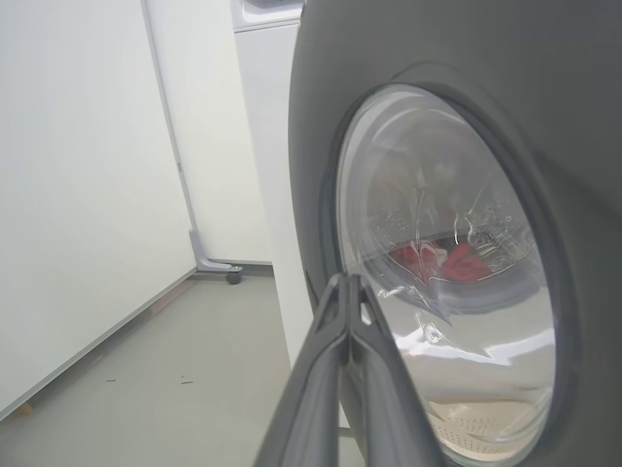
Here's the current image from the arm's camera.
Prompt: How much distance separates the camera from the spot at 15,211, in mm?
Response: about 700 millimetres

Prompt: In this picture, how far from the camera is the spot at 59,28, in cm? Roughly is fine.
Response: about 74 centimetres

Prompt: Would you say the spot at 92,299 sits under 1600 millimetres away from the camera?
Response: yes

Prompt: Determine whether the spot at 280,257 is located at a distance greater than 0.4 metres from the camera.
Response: yes

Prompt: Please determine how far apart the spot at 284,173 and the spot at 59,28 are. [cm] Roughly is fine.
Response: about 75 centimetres

